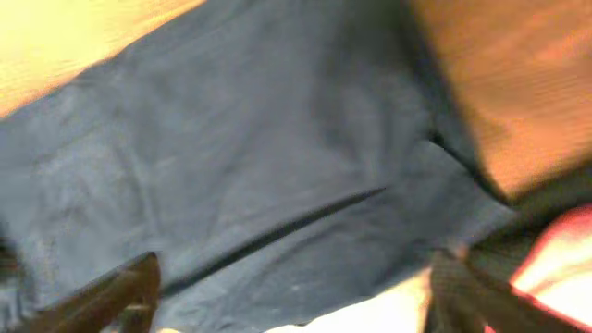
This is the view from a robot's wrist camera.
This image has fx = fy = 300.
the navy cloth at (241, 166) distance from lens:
27.0 centimetres
